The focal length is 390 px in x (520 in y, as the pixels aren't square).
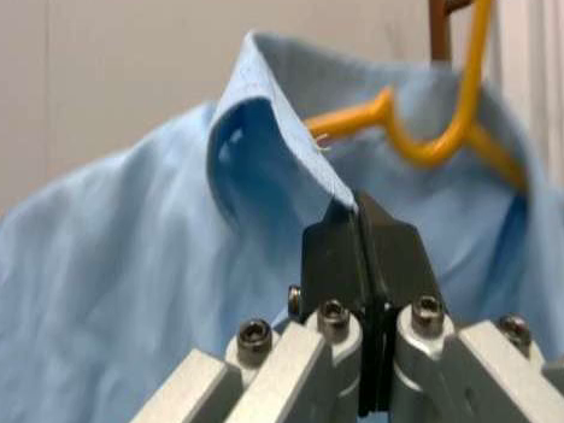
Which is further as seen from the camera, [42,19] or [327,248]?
[42,19]

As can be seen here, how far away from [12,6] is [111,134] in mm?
157

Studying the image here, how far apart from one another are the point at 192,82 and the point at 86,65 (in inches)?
5.99

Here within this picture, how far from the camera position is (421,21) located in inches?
41.19

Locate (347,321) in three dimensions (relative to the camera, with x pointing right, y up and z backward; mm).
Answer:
(16, -20, -96)

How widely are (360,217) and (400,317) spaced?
4.4 cm

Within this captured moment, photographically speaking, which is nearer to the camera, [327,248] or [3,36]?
[327,248]

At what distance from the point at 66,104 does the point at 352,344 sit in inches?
21.94

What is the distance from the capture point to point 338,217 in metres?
0.138

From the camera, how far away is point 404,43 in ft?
3.264

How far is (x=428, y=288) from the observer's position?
10.6 cm

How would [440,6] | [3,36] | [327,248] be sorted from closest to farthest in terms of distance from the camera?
[327,248] → [3,36] → [440,6]

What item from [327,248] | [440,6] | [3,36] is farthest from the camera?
[440,6]

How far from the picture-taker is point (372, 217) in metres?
0.133

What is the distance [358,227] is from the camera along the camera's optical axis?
5.29 inches

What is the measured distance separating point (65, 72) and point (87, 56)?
1.35 inches

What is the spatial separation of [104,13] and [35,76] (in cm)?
11.6

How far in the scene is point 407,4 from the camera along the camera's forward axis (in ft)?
3.327

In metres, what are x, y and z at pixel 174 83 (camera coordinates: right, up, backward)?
(-0.168, 0.150, -0.631)

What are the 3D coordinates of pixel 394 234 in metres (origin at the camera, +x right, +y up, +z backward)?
(0.037, -0.006, -0.126)

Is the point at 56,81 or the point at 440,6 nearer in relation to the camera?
the point at 56,81

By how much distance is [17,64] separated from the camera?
20.33 inches

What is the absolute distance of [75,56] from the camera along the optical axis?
55.3cm
